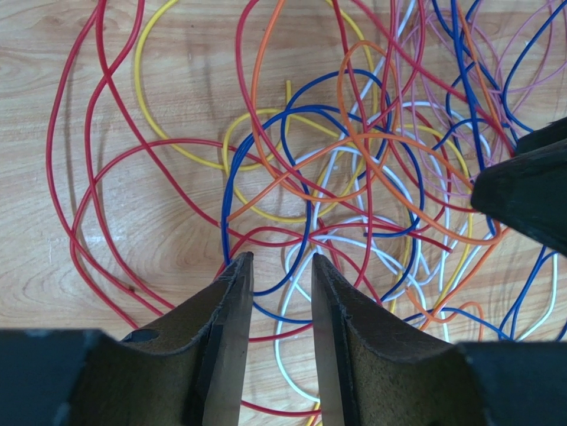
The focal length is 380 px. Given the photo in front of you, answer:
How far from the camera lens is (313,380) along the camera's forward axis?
20.3 centimetres

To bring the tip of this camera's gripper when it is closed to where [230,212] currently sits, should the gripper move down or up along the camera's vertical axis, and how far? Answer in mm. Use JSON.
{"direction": "up", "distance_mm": 21}

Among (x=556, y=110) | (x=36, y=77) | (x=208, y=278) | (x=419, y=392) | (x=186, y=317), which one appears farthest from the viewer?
(x=556, y=110)

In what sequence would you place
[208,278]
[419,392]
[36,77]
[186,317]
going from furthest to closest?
[208,278] → [36,77] → [186,317] → [419,392]

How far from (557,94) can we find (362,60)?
0.411 feet

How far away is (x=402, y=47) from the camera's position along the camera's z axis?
188 mm

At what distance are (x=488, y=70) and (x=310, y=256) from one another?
0.452 feet

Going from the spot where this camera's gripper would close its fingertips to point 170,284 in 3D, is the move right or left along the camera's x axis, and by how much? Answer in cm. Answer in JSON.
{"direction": "left", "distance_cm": 5.1}

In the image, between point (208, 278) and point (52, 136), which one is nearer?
point (52, 136)

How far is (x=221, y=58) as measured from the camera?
0.166 metres

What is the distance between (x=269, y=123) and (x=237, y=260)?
6.7 cm

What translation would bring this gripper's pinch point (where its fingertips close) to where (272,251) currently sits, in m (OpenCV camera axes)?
(-0.005, -0.002, 0.036)

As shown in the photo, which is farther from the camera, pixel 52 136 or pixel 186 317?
pixel 52 136

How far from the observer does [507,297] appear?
0.762ft

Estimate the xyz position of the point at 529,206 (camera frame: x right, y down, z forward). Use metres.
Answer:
(0.068, -0.002, 0.106)

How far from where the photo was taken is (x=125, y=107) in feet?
0.518

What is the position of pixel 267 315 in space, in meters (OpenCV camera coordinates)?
(-0.008, 0.050, 0.188)

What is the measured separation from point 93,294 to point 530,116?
246 mm

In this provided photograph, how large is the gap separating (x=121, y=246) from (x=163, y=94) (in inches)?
2.65

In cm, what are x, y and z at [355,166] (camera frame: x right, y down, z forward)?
(3.6, -2.3, 19.0)

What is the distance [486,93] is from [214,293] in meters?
0.185

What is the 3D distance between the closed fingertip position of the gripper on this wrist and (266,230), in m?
0.027

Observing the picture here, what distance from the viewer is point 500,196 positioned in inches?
4.36

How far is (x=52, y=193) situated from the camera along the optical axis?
0.155 metres

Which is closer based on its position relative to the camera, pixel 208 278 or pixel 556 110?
pixel 208 278

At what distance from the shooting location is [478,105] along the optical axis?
0.203 meters

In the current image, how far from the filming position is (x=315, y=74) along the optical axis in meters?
0.178
